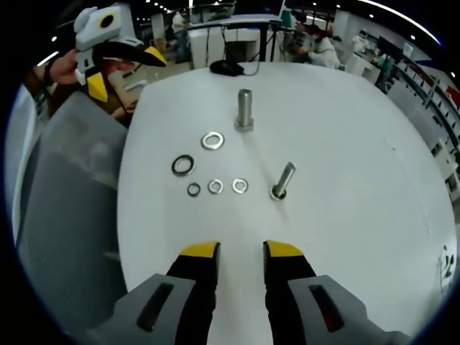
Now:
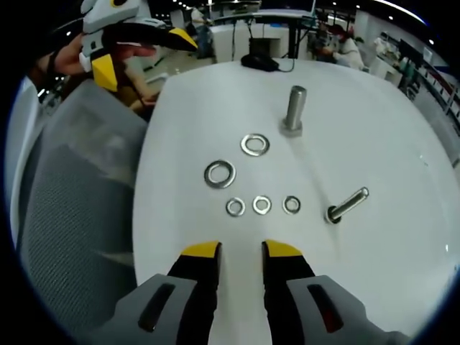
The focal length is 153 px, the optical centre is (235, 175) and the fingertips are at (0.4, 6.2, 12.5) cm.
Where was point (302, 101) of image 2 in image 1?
[249, 102]
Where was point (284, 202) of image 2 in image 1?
[234, 184]
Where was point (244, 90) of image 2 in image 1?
[208, 95]
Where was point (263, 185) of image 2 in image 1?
[217, 172]
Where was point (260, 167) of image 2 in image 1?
[216, 158]
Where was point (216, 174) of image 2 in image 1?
[181, 165]
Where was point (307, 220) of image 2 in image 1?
[254, 197]
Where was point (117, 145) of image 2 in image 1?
[101, 151]
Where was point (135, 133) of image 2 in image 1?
[116, 139]
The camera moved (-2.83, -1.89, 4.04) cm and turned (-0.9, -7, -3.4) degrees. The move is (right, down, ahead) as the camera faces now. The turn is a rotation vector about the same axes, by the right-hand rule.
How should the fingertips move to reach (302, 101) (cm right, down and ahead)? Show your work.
Same point in image 1: (249, 102)
Lens distortion: too large to triangulate
Depth ~ 14.7 cm
Right of the camera ~ 7.7 cm
Down from the camera ~ -8.4 cm
From the fingertips = (right, down, depth) - fingertips = (7.7, -8.4, 14.7) - (0.4, 6.2, 12.5) = (7.3, -14.6, 2.2) cm
Between the fingers? no
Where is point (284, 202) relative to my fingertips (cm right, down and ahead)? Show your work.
Same point in image 1: (234, 184)
Lens distortion: small
Corrected for the turn = (234, 184) rotated by (0.9, 7, 3.4) degrees = (252, 182)
Disparity in x = 252 - 284 = -32 px
Pixels from centre = 252 - 235 = 17 px
Depth = (focal length * move right - pixels from centre * move ahead) / disparity = (153 * (-2.83) - 17 * 4.04) / (-32) = (-432.99 - 68.68) / (-32) = -501.67 / (-32) = 15.7 cm
Right of the camera ~ 5.2 cm
Down from the camera ~ 2.9 cm
From the fingertips = (right, down, depth) - fingertips = (5.2, 2.9, 15.7) - (0.4, 6.2, 12.5) = (4.8, -3.3, 3.2) cm
Between the fingers? no
